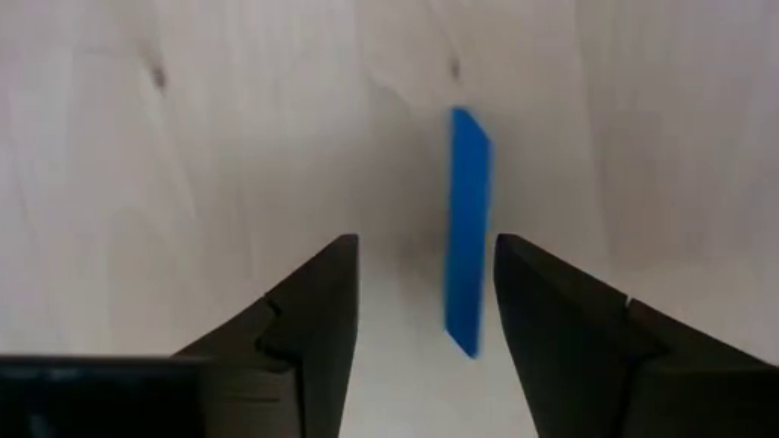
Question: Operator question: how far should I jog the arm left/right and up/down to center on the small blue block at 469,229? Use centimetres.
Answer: I'd say 1.3 centimeters to the right and 0.4 centimeters up.

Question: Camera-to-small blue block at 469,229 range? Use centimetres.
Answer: 11.2 centimeters from the camera.

